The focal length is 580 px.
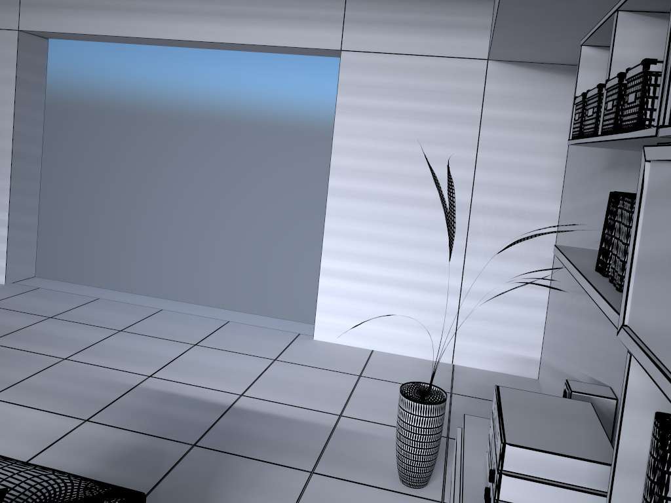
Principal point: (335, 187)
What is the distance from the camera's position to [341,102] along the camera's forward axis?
170 inches

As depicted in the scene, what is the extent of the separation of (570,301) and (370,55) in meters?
2.17

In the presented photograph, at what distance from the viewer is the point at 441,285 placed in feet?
13.9

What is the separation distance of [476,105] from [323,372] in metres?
2.14

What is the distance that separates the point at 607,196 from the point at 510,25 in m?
0.98

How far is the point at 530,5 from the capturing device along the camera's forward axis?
8.31 ft

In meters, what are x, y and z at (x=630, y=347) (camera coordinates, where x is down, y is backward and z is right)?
(0.31, -1.11, 0.57)

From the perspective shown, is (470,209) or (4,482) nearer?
(4,482)

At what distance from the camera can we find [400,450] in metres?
2.63

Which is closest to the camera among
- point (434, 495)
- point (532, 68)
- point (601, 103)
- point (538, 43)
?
point (601, 103)

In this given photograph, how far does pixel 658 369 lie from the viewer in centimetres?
96

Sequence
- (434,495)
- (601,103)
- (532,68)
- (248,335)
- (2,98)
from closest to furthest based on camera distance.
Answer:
(601,103)
(434,495)
(532,68)
(248,335)
(2,98)

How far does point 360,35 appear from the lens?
14.0 feet

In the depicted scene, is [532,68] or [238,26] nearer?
[532,68]

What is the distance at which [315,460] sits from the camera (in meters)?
2.80

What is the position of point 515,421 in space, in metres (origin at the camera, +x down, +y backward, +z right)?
(0.74, -1.82, 0.57)

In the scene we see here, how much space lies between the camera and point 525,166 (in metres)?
4.05

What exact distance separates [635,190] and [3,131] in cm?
493

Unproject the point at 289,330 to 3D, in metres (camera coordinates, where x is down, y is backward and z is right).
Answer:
(1.15, -4.65, -0.37)

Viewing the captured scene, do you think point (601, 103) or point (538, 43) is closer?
point (601, 103)

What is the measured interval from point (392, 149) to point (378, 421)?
190 centimetres

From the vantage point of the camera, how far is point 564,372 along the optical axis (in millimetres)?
3245

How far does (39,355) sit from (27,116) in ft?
7.86
